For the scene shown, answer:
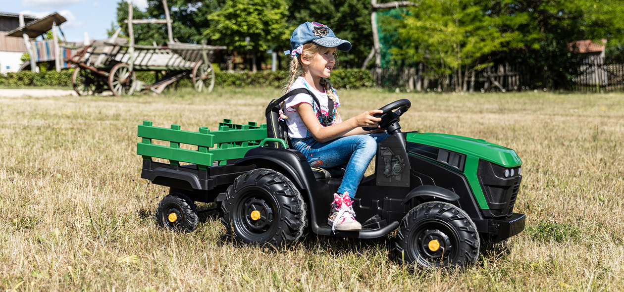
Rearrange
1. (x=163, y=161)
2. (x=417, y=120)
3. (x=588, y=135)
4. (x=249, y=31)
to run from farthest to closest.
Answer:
(x=249, y=31) > (x=417, y=120) > (x=588, y=135) > (x=163, y=161)

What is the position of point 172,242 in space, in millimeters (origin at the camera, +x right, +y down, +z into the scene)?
(-893, 618, 3096)

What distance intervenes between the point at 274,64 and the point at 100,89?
18.4 metres

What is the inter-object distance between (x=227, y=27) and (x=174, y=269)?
44.5 metres

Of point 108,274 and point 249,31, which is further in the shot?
point 249,31

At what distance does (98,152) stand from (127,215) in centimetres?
269

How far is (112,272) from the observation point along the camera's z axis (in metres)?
2.62

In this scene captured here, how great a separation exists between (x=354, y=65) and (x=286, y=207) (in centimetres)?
4965

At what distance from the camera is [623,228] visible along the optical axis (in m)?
3.45

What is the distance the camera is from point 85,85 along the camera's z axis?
1828 cm

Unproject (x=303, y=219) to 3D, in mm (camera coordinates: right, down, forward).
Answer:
(-53, 449, 2939)

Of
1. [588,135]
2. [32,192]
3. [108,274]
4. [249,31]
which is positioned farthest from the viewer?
[249,31]

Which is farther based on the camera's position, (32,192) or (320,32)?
(32,192)

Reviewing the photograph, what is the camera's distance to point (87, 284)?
2.46m

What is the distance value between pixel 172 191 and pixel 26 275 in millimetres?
1246

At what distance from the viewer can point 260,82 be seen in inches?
1142

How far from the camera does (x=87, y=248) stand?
3.01 m

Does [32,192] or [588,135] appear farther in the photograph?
[588,135]

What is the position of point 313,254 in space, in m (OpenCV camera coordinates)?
(0.01, 0.66, 2.96)

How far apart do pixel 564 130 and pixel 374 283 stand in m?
7.37

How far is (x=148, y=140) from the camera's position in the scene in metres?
3.64

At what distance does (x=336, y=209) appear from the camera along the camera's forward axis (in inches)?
115

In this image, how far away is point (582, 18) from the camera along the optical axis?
78.8 feet
